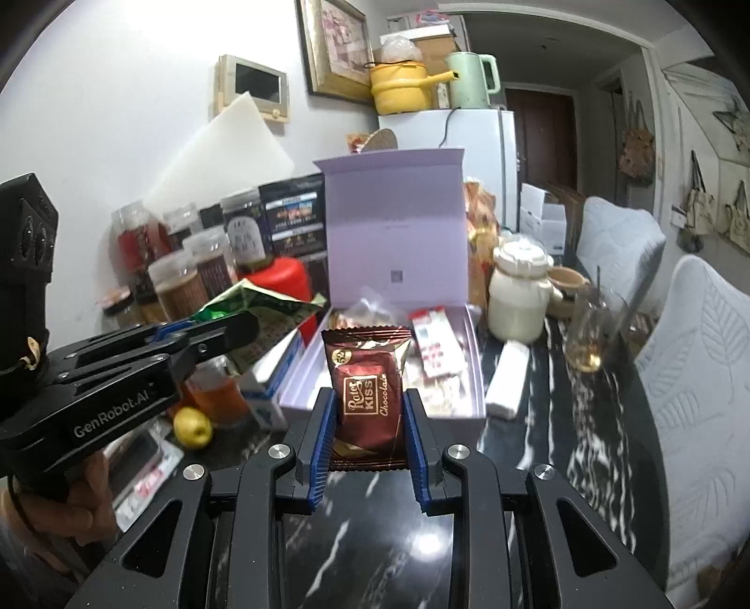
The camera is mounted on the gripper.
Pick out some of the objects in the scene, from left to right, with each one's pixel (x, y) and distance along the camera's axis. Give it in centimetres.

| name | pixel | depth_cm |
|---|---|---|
| plastic food jar | [180, 289] | 26.6 |
| plastic food jar | [181, 223] | 33.4 |
| plastic food jar | [211, 249] | 30.3 |
| plastic food jar | [212, 386] | 30.6 |
| plastic food jar | [246, 224] | 34.7 |
| white rectangular box | [268, 378] | 30.0 |
| white rectangular box | [396, 219] | 42.6 |
| yellow pot | [402, 87] | 77.2 |
| white lidded jar | [521, 288] | 36.1 |
| white rectangular box | [541, 218] | 67.5 |

